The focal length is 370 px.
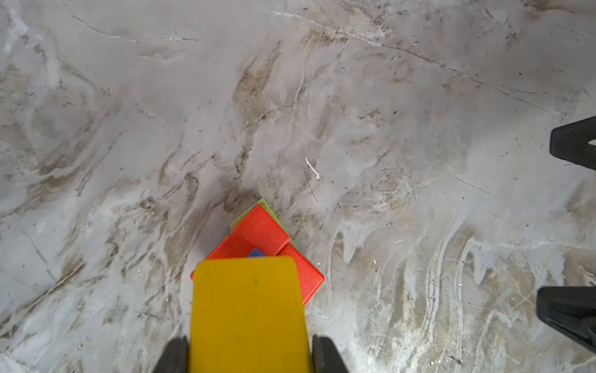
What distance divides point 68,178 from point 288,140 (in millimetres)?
168

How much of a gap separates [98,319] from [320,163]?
0.635 feet

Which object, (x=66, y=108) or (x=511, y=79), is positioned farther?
(x=511, y=79)

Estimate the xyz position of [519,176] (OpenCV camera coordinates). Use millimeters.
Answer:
(161, -9, 296)

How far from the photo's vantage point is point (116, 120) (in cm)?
26.8

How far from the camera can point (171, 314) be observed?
26.9 cm

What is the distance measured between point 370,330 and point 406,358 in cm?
3.1

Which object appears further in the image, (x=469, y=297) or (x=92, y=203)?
(x=469, y=297)

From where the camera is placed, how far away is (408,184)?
288mm

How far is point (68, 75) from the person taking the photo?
265 millimetres

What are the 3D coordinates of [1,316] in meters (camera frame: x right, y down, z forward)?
(-0.217, 0.088, 0.257)

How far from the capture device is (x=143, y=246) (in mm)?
268

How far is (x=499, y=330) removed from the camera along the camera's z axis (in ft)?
0.957

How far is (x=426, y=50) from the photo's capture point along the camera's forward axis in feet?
0.958

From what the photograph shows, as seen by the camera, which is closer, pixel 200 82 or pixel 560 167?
pixel 200 82

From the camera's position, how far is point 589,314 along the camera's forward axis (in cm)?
14.2

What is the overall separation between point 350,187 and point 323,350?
0.198m

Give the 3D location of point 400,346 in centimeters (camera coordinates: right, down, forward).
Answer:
(7.0, 10.4, 28.5)

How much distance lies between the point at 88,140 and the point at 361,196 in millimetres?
210

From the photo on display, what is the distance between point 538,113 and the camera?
29.9 centimetres

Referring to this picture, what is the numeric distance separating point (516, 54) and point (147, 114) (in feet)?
0.939
